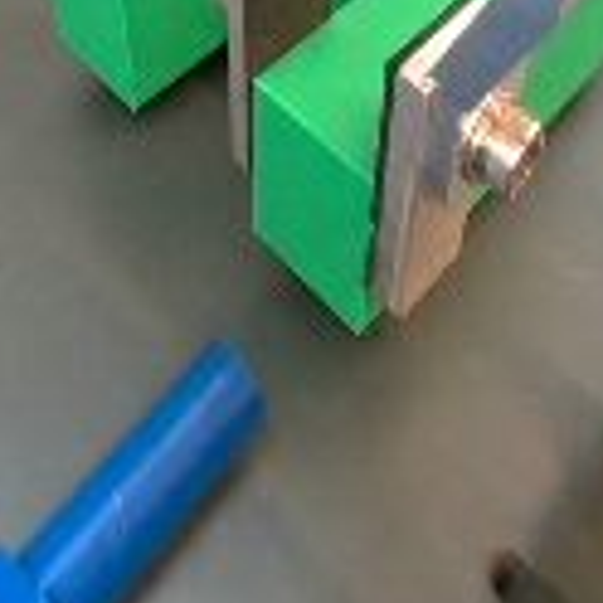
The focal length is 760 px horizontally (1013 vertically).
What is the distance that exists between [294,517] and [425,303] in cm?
4.8

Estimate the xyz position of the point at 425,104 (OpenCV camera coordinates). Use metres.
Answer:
(0.019, -0.022, 0.116)

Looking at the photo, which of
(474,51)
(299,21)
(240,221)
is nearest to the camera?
(474,51)

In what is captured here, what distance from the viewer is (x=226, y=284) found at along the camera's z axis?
16.5 centimetres

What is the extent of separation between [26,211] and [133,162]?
1.02 inches

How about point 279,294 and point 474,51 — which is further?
point 279,294

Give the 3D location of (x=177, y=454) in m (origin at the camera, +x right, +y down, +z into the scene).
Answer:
(-0.021, 0.019, 0.126)

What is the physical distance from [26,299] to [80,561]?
0.059 meters

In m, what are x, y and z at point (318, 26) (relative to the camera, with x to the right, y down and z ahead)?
(0.003, -0.041, 0.154)

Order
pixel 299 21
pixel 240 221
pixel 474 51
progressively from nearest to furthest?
pixel 474 51 < pixel 299 21 < pixel 240 221

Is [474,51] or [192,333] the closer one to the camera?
[474,51]

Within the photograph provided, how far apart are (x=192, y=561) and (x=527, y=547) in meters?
0.061

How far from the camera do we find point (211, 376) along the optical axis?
132mm

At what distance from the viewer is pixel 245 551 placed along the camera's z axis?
0.443 feet

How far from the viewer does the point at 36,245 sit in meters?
0.167

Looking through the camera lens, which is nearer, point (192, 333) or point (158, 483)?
point (158, 483)

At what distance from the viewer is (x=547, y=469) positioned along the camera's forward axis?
5.77 inches

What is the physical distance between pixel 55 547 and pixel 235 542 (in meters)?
0.033

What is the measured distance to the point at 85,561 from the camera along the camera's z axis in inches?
4.56

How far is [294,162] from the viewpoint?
0.148m

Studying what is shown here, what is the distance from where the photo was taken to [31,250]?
167mm

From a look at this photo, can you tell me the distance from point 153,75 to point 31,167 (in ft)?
0.110

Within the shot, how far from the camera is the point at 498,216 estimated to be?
0.587 feet
